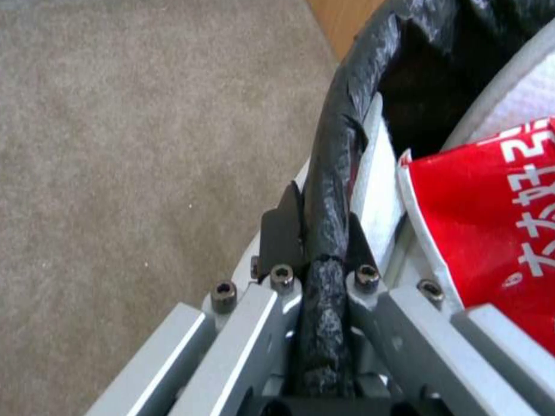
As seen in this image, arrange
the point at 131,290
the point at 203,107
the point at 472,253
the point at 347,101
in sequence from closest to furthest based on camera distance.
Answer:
1. the point at 347,101
2. the point at 472,253
3. the point at 131,290
4. the point at 203,107

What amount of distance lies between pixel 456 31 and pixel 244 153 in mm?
435

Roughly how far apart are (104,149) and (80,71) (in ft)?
0.432

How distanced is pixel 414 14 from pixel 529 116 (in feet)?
0.228

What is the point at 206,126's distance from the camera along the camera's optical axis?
552 mm

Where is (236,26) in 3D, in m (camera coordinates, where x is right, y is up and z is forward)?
(-0.093, 0.311, 0.663)

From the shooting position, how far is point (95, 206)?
17.63 inches

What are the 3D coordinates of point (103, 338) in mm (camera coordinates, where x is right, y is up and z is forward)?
(-236, -132, 395)

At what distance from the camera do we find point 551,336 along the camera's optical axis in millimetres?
131

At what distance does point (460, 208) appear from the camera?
147 millimetres

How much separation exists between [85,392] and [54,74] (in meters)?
0.400

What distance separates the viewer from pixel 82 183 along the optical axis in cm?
45.4

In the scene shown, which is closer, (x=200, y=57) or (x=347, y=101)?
(x=347, y=101)

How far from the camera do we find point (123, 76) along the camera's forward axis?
0.537 m

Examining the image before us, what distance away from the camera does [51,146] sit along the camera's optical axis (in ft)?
1.506

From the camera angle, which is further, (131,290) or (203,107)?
(203,107)

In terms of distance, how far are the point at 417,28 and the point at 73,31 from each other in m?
0.627

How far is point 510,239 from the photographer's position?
0.140 meters

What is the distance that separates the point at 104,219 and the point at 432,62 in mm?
459

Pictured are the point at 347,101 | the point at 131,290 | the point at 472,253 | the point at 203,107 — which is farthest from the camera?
the point at 203,107

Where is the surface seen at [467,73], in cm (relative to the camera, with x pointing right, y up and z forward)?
(10.7, 5.6, 16.2)

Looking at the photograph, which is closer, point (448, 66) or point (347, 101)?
point (347, 101)

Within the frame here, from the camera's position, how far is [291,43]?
2.281ft
